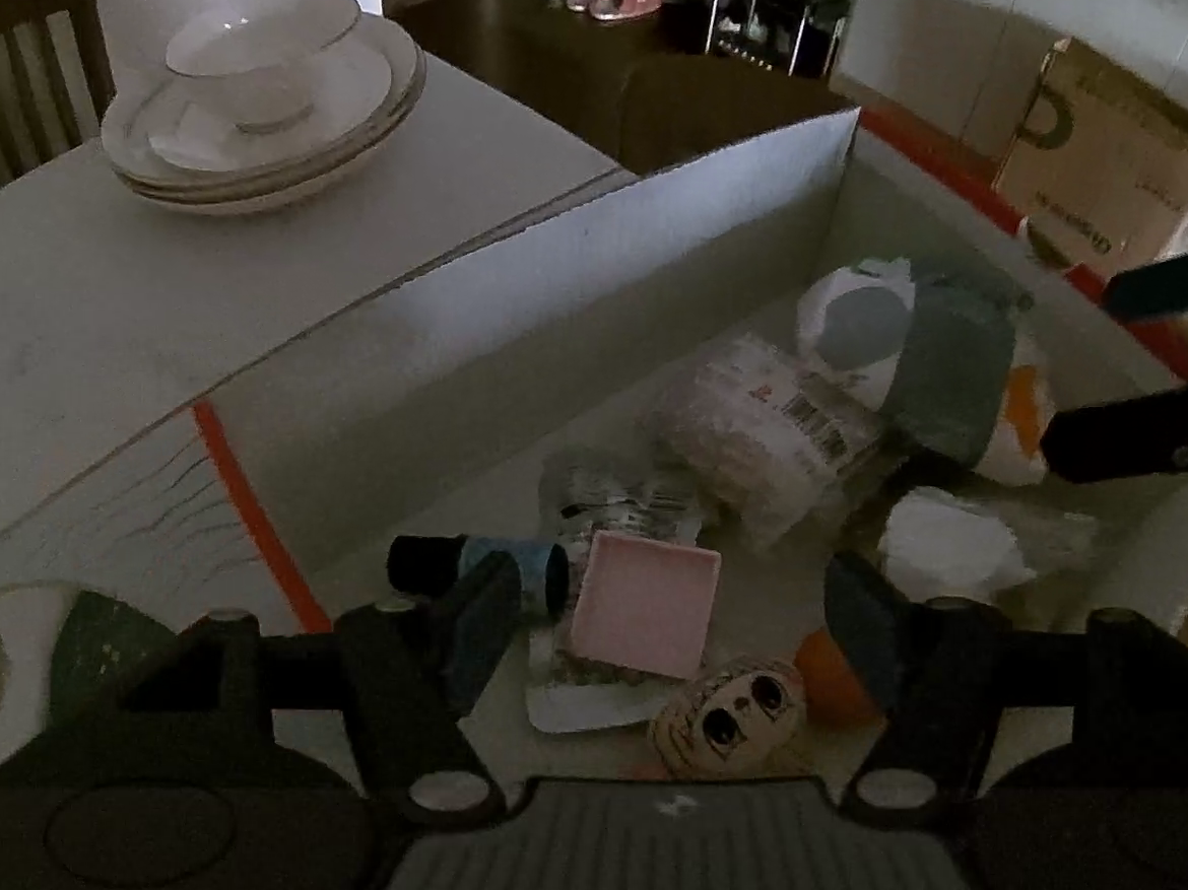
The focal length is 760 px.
### Which is more compact in actual size, the pink square box seen at column 645, row 604 or the bowl seen at column 245, row 54?
the pink square box

### Given that the bowl seen at column 245, row 54 won't move, must the pink square box seen at column 645, row 604 go left or right to reach it?
left

### To be placed on the pink square box seen at column 645, row 604, does the bowl seen at column 245, row 54 have to go down or up in the frame?
down

